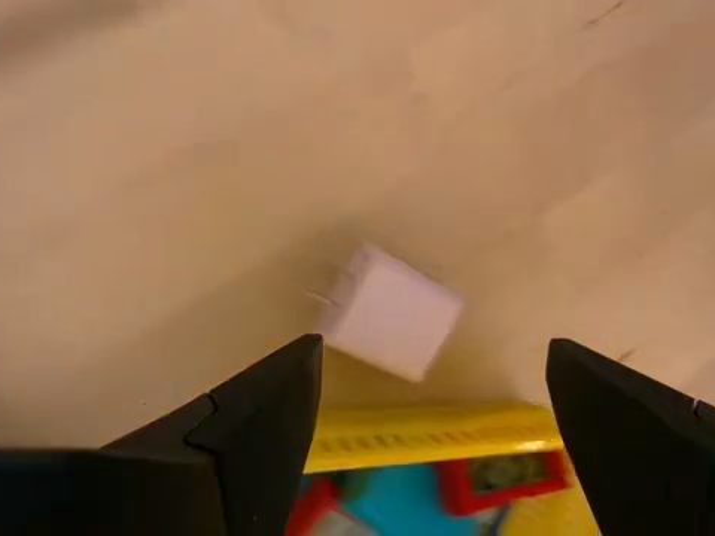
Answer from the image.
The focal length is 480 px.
Operator: In the actual world, the spot at (x=134, y=334) is how far from the spot at (x=72, y=329)?
Robot: around 21 mm
Operator: Estimate the real-world distance between the spot at (x=441, y=337) and the spot at (x=398, y=218).
Robot: around 54 mm
Operator: Is the spot at (x=134, y=334) out past 400 mm from the camera?
Robot: no
